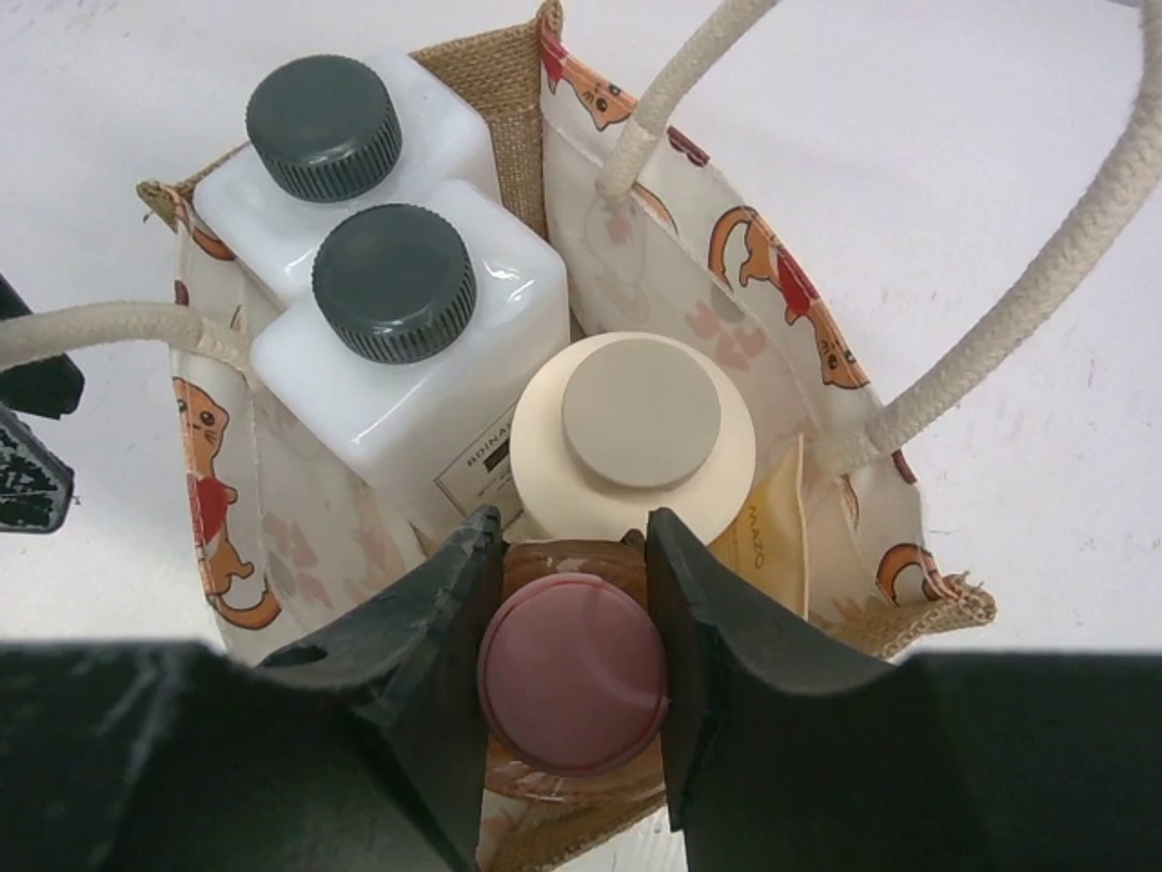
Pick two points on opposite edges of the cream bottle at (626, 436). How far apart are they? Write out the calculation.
Real size ~ 6.6 cm
Edges: (512, 434), (754, 439)
Size in pixels = sqrt((754 - 512)**2 + (439 - 434)**2) = 242 px
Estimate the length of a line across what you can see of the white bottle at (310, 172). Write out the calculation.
Real size ~ 7.5 cm
Edges: (209, 223), (461, 98)
Size in pixels = sqrt((461 - 209)**2 + (223 - 98)**2) = 281 px
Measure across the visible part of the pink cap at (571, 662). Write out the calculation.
Real size ~ 3.0 cm
Edges: (571, 574), (571, 774)
Size in pixels = 774 - 574 = 200 px
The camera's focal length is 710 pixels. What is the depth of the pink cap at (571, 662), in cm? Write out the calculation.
Depth = focal length * real size / size in pixels = 710 * 3.0 / 200 = 10.7 cm
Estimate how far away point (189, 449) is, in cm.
17.3
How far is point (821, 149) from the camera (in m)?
0.385
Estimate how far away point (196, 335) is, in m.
0.182
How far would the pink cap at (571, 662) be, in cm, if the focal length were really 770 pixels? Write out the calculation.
Depth = focal length * real size / size in pixels = 770 * 3.0 / 200 = 11.6 cm
